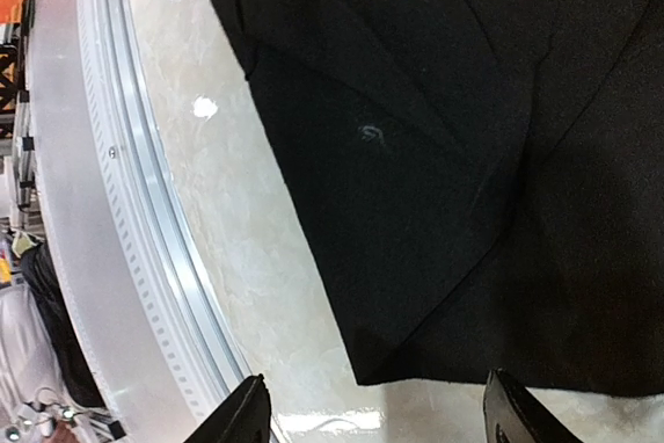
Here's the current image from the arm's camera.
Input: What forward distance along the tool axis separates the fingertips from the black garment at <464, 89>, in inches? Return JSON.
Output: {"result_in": 2.4}
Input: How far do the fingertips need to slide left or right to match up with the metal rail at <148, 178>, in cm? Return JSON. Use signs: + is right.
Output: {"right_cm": -16.3}
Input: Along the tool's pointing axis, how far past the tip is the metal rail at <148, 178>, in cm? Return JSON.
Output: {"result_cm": 17.6}
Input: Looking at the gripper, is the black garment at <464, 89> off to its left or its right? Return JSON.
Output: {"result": "right"}
